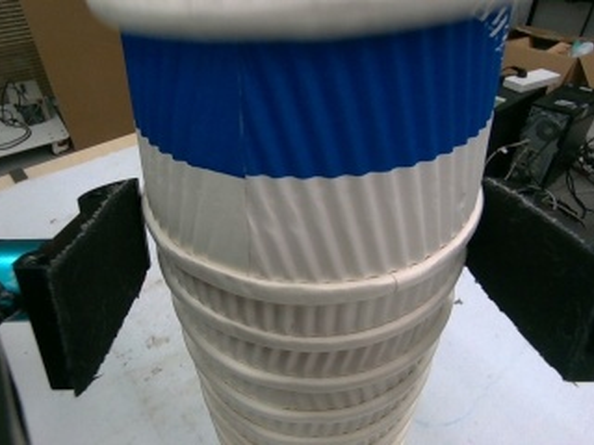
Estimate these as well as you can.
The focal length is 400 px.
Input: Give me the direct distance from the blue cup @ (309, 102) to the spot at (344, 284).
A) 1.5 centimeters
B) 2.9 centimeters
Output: B
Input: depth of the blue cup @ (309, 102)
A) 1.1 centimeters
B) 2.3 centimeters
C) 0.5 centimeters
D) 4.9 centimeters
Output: D
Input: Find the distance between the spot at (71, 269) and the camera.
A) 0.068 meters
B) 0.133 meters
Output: A
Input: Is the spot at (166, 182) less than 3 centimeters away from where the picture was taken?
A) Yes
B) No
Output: B
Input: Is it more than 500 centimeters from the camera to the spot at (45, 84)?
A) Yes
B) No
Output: B
